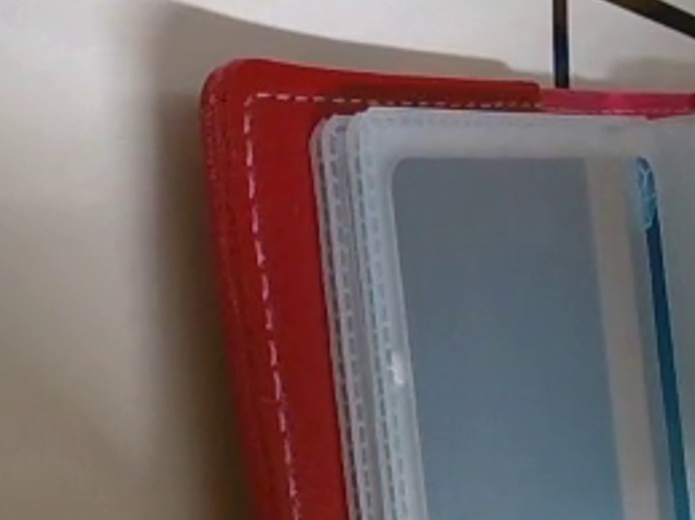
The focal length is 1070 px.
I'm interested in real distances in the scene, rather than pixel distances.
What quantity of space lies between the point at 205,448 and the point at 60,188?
2.8 cm

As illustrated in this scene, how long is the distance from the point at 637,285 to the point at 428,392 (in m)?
0.042

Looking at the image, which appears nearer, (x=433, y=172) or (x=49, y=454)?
(x=49, y=454)

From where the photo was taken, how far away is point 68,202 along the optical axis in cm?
8.9

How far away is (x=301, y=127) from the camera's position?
0.318 feet

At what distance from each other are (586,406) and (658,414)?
1.7cm

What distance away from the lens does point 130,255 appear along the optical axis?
9.4 centimetres

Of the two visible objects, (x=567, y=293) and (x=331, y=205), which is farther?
(x=567, y=293)

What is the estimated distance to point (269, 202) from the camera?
0.093 metres

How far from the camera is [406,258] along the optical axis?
0.102 meters

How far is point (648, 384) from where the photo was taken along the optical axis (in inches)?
5.25

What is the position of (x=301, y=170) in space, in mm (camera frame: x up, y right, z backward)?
(8, -4, -96)

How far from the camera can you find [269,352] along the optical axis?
0.303 feet

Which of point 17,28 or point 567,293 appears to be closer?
point 17,28

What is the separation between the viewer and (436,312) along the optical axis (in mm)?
105

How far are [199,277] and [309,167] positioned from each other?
0.048 ft

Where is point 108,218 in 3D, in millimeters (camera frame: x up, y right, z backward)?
(4, -21, -92)

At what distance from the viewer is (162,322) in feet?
0.315

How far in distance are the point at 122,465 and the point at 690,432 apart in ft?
0.267

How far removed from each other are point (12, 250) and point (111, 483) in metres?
0.022

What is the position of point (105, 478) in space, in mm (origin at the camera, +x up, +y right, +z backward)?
(-19, -21, -90)
